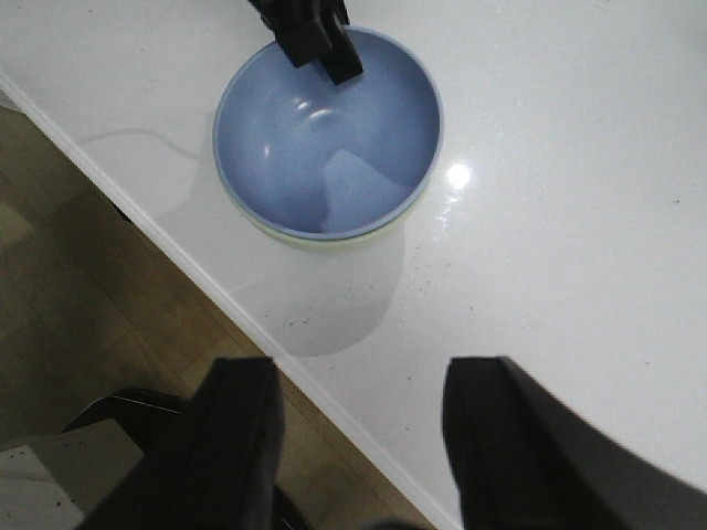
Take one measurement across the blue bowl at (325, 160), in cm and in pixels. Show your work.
Actual size ~ 13.1 cm
Edge pixels: (216, 158), (439, 116)
Size in the image = sqrt((439 - 216)**2 + (158 - 116)**2) = 227 px
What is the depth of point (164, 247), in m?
0.365
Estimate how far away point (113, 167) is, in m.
0.387
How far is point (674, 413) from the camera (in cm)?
32.4
